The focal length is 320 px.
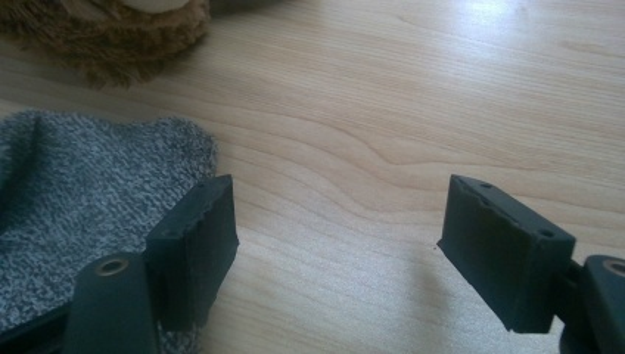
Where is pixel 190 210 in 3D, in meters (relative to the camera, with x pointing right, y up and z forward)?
(-0.028, -0.008, 0.073)

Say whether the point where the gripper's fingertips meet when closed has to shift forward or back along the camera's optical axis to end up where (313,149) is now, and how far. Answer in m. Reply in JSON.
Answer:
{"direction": "forward", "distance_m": 0.037}

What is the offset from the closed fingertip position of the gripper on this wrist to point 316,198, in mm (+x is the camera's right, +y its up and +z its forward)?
(-7, -3, 23)

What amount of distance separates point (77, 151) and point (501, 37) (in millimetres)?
225

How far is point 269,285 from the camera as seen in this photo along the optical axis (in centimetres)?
11.6

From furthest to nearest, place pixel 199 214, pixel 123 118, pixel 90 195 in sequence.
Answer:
pixel 123 118 → pixel 90 195 → pixel 199 214

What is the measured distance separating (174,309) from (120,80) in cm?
16.5

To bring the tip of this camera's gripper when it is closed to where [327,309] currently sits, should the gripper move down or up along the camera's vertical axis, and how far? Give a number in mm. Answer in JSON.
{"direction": "down", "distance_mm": 39}

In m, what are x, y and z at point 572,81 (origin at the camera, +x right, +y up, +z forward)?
(0.134, 0.049, 0.163)

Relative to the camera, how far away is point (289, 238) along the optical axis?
126mm

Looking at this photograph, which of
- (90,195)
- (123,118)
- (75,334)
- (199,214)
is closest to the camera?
(75,334)

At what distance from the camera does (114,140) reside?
13.2cm

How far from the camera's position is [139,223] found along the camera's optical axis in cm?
9.7

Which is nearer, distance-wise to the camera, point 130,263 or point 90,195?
point 130,263

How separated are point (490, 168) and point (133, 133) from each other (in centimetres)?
15.3

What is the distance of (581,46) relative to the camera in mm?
176

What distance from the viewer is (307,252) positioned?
122mm

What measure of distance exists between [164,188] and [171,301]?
0.050 meters

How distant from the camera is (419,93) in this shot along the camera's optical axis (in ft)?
0.540

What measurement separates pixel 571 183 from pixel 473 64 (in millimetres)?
79

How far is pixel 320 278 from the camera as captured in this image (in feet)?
0.383

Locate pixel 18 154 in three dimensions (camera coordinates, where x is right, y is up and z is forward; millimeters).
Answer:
(-118, 9, 128)

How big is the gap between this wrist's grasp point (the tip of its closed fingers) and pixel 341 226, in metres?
0.020

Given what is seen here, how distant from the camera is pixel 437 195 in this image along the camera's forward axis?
0.133 m

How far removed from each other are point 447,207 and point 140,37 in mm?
165
